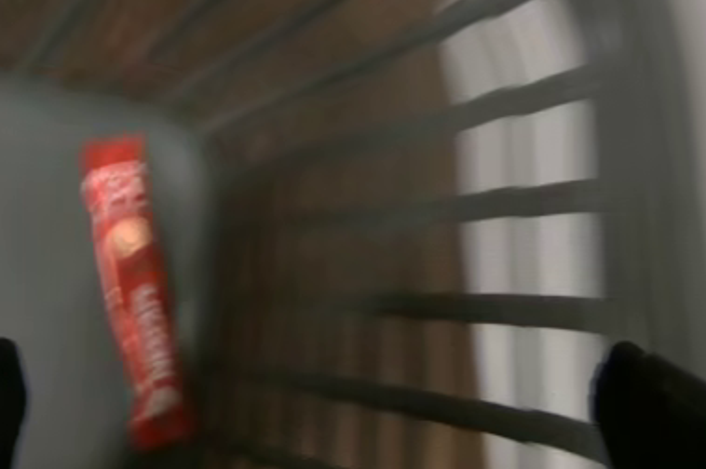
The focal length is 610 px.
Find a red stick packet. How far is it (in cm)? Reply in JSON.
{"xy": [133, 313], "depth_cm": 30.0}
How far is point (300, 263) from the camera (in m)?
0.292
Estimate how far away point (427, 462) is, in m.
0.235
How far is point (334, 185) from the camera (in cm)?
27.7
